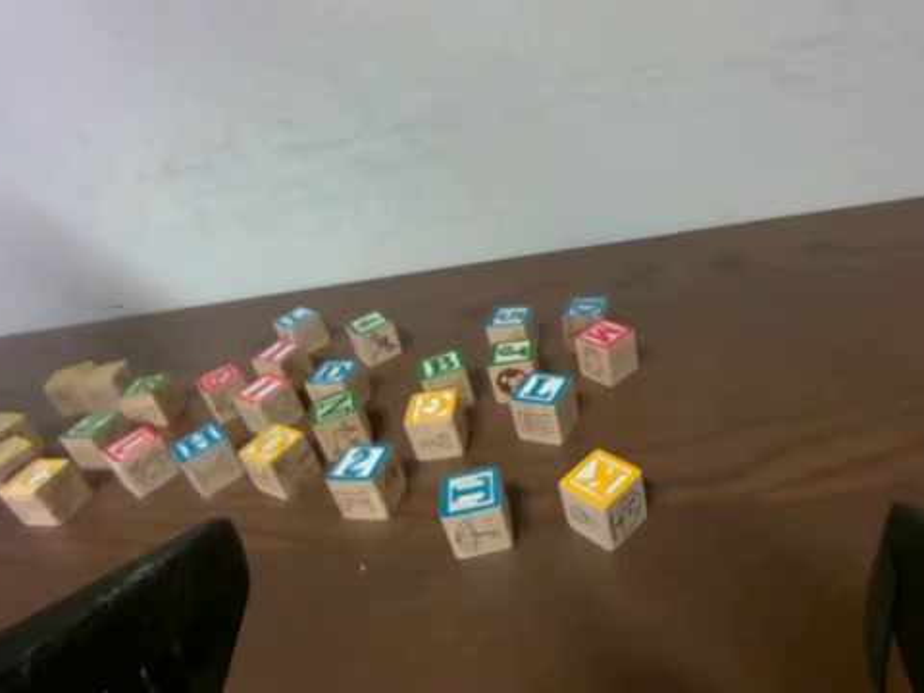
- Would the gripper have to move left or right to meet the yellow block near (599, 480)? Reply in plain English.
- The yellow block near (599, 480) lies to the gripper's right.
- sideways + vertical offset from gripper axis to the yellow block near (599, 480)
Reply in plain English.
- To center the yellow block near (599, 480) on the tool axis, the gripper moves 2.3 centimeters to the right and 11.2 centimeters down.
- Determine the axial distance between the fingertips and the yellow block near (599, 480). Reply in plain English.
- Moving straight along its axis, the tool tip reaches the level of the yellow block near (599, 480) after 17.2 centimeters.
